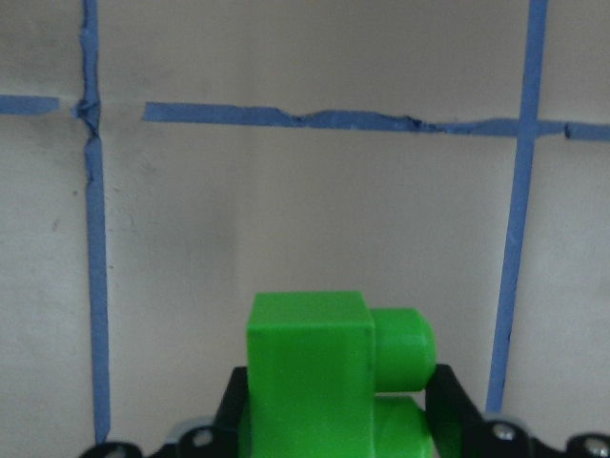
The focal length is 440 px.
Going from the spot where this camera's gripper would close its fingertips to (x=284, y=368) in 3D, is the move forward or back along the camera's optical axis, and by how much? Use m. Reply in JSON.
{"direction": "back", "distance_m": 0.029}

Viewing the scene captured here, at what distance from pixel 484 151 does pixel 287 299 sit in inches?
6.15

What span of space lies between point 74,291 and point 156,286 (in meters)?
0.048

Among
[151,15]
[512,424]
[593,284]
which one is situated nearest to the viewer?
[512,424]

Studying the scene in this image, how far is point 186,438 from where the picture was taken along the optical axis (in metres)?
0.109

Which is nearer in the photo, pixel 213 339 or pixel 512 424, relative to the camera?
pixel 512 424

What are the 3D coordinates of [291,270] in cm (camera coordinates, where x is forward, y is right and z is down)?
(25.6, -0.9, 2.4)

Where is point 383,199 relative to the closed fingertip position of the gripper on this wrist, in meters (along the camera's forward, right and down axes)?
(0.090, 0.032, -0.074)

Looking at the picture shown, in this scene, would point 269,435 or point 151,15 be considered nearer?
point 269,435

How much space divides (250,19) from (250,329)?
17.4 cm

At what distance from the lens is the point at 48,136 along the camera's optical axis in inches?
9.54

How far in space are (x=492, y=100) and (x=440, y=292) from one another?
111 millimetres

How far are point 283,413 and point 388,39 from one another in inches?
7.64

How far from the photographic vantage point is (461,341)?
0.265m

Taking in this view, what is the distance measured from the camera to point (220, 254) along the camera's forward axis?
254mm

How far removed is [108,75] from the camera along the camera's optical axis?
0.779 ft

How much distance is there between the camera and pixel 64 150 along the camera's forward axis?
0.244m

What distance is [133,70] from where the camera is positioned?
0.237 m

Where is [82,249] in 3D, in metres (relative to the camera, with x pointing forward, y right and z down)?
(0.253, -0.128, 0.012)

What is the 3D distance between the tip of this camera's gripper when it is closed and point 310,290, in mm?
101

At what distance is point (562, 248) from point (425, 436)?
168mm

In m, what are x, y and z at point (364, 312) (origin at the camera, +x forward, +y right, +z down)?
(0.141, 0.018, 0.026)

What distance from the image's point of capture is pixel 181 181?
0.811 feet

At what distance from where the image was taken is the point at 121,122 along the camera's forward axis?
24.2 centimetres

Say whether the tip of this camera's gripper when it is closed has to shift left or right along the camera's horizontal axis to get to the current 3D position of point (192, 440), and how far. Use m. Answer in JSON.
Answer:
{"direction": "left", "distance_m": 0.040}

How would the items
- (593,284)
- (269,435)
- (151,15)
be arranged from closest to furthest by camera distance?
(269,435) < (151,15) < (593,284)

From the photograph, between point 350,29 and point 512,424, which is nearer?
point 512,424
